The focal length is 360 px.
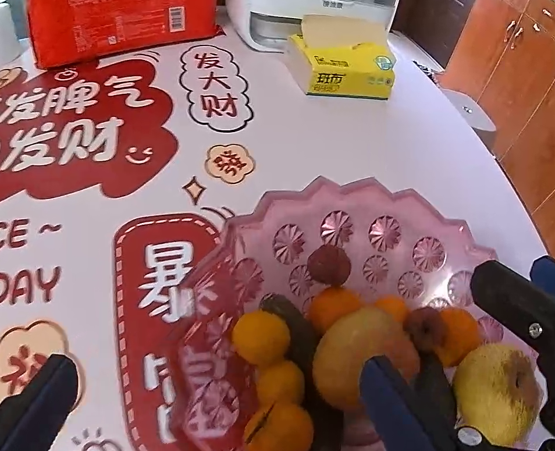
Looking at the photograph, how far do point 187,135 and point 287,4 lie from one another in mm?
250

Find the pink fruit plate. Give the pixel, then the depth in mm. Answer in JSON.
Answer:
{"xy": [362, 215], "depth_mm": 276}

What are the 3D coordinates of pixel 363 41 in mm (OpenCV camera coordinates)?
(128, -254, 442)

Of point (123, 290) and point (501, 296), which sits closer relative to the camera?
point (501, 296)

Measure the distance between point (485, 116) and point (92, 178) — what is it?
148.0 centimetres

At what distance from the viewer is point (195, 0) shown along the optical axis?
447 millimetres

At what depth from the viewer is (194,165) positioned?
34.1 centimetres

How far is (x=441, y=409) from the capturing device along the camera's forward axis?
18.9cm

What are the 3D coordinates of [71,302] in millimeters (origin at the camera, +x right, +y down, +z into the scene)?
(-156, 57, 237)

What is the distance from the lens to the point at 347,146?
0.41 metres

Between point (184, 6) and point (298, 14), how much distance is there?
165mm

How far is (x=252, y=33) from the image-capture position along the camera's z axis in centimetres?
48.0

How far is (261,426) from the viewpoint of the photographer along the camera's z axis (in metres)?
0.16

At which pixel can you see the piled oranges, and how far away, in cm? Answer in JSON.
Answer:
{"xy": [263, 337], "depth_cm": 19.7}

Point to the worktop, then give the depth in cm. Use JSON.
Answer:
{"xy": [333, 145], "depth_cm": 40.0}

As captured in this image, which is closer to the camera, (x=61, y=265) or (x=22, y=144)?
(x=61, y=265)

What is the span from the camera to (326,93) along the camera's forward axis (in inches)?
17.89

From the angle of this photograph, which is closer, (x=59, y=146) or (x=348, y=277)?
(x=348, y=277)

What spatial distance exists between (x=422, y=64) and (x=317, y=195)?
2669mm

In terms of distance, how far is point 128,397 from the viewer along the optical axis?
0.21 m
